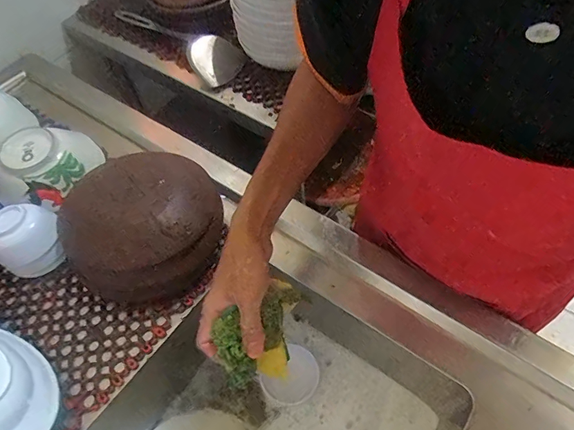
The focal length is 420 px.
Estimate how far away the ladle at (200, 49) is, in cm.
76.1
